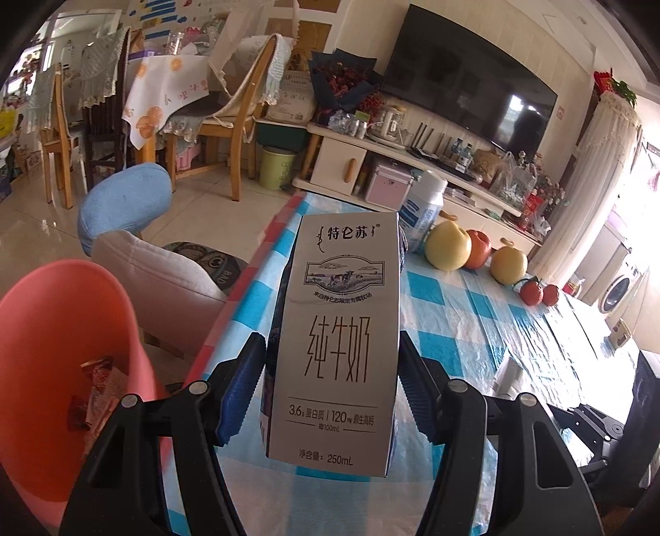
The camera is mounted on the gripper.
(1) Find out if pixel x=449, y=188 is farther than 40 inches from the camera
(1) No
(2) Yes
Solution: (2)
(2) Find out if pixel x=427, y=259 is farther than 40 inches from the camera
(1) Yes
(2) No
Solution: (2)
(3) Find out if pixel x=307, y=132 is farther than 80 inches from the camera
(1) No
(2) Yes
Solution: (1)
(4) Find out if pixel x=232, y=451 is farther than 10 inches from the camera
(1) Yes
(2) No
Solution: (2)
